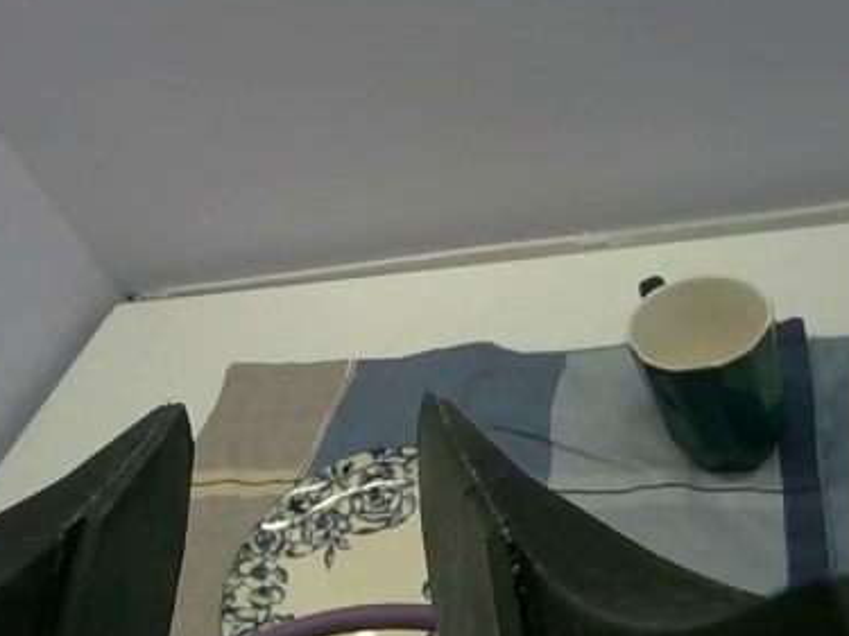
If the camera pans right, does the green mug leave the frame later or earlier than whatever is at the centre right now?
later
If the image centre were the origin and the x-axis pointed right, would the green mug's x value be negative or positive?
positive
